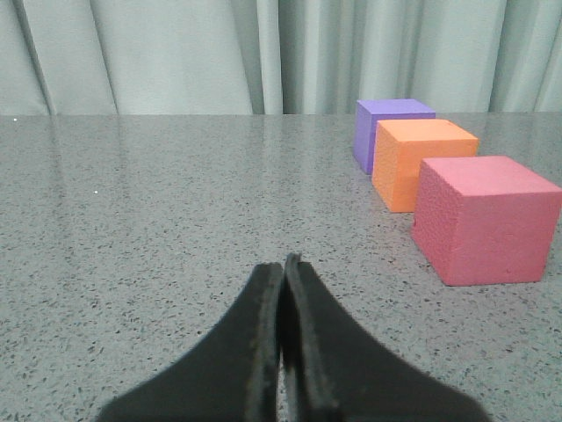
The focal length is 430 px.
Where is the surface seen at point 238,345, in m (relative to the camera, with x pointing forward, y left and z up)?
(0.075, 0.008, -0.027)

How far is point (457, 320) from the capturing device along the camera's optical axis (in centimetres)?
22.9

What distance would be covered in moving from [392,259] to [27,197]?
30.6 centimetres

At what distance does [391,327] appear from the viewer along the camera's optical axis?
0.735ft

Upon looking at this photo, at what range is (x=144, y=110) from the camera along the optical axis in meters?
0.635

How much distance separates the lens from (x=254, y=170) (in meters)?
0.430

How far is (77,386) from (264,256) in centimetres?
13.0

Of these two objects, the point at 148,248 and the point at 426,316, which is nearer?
the point at 426,316

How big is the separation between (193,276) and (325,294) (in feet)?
0.593

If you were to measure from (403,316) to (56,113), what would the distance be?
584mm

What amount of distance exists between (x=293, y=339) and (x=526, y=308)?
0.199 metres

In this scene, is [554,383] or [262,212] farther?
[262,212]

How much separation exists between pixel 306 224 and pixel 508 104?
0.480m

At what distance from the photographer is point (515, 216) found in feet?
0.781

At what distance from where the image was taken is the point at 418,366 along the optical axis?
201 millimetres

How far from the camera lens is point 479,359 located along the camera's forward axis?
0.205 meters

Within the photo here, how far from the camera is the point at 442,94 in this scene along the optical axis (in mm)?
646

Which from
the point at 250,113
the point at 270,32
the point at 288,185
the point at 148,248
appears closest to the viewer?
the point at 148,248

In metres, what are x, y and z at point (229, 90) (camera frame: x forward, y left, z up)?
(0.625, 0.076, 0.145)

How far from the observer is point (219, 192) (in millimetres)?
381

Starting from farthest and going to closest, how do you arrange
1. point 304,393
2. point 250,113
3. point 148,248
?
point 250,113
point 148,248
point 304,393

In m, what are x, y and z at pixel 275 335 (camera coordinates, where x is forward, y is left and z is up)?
(0.091, 0.001, -0.030)

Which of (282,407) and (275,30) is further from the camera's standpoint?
(275,30)
